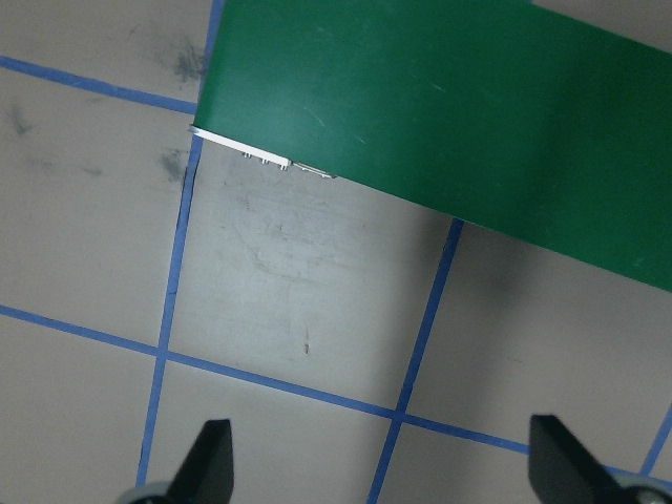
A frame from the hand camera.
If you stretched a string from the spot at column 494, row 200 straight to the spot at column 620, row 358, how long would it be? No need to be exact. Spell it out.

twenty-two centimetres

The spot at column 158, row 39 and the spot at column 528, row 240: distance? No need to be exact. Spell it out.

thirty-five centimetres

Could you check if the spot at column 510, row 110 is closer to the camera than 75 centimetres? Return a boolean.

true

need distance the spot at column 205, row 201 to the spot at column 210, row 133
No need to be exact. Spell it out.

ten centimetres

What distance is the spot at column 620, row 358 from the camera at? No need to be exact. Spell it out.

forty-four centimetres

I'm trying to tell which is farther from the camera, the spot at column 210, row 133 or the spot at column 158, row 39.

the spot at column 158, row 39

